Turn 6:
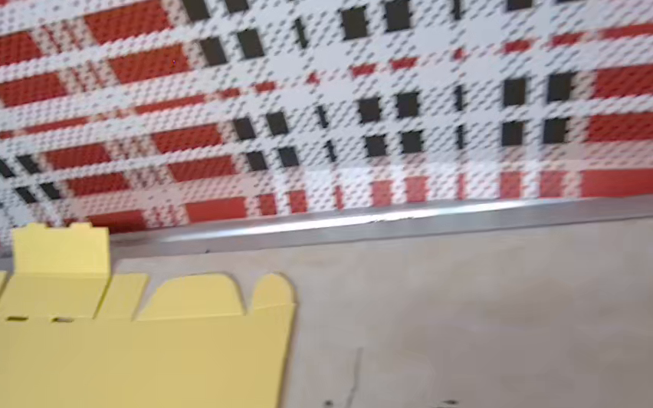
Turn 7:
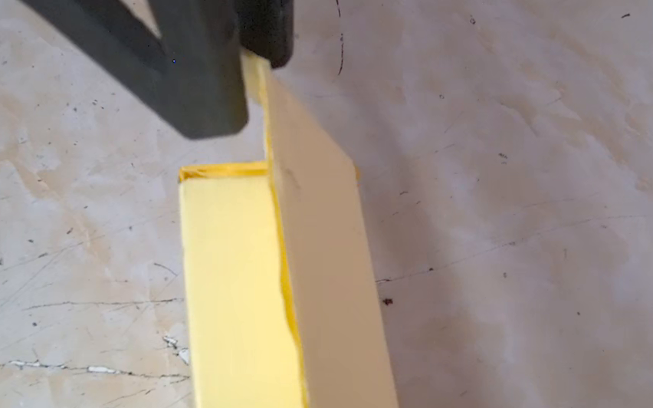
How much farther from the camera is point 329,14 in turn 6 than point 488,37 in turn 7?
9.2 centimetres.
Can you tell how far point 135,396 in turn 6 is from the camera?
36.0 centimetres.
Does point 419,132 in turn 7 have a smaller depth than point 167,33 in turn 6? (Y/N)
Y.
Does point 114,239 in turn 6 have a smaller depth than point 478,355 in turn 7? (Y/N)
N.
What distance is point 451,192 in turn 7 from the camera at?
24.8 centimetres.
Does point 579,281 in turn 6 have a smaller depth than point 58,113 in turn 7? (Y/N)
N.
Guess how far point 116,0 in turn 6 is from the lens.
39.1 centimetres.
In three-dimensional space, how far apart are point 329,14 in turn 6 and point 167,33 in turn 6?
12.3 centimetres.
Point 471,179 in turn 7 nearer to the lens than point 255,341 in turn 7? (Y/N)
N.
